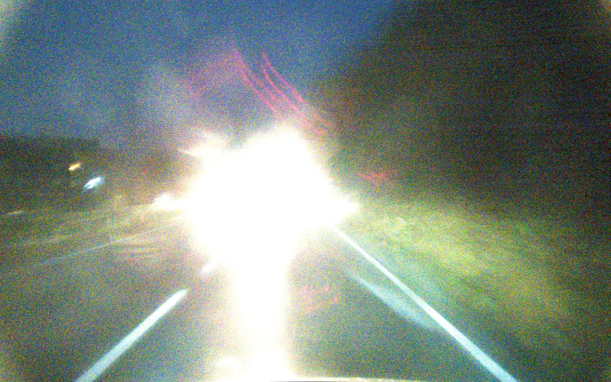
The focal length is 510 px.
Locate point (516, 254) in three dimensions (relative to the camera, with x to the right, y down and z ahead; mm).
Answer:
(3790, 1164, 9432)

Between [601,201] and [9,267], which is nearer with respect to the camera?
[601,201]

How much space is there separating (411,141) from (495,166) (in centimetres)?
1041

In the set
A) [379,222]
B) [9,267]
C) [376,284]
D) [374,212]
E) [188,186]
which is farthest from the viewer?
[188,186]

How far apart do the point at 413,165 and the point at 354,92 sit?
8159 mm

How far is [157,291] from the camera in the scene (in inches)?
300

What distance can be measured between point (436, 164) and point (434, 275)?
13.6 metres

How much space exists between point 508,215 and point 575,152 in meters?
1.84

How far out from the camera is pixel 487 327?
19.4 feet

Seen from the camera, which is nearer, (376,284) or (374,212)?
(376,284)

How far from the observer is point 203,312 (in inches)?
254

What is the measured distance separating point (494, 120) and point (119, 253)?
41.4ft

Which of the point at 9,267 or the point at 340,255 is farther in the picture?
the point at 340,255

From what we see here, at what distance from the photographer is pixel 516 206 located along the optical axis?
10901 mm

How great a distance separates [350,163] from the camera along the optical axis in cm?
4386

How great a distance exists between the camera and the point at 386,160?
113 feet

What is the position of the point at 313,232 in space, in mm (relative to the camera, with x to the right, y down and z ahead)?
(103, 1551, 18555)

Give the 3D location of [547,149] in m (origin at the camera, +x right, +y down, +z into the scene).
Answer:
(5.33, -0.83, 11.58)

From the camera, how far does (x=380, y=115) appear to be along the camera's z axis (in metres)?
30.9

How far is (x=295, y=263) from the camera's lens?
10638 mm

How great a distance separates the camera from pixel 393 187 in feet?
76.8

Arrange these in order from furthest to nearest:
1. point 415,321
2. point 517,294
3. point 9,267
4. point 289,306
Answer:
point 9,267 > point 517,294 > point 289,306 > point 415,321

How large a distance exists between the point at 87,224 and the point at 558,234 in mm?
12935
